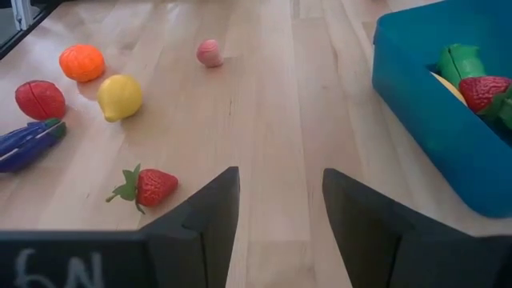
Work out how far left or right the lemon @ (x=120, y=92) is from the claw. 0.154 m left.
Would the hand remain short of the lemon @ (x=120, y=92) following a 0.25 m forward move along its axis? Nope.
Give the straight-line distance between the small strawberry @ (x=150, y=185) and the tool tip. 0.140 m.
fingertips to the red strawberry @ (x=478, y=88) under 0.09 m? Nope.
